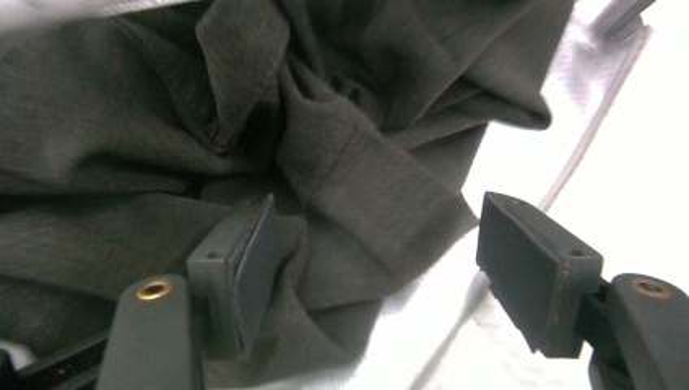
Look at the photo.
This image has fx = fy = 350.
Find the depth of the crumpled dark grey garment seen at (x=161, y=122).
Looks like 11.0 centimeters.
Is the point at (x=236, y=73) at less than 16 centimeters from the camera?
Yes
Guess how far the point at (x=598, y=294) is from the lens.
Roughly 6.9 centimeters from the viewpoint.
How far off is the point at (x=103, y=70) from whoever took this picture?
It's about 9.9 centimeters away.
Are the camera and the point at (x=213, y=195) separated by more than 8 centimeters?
Yes
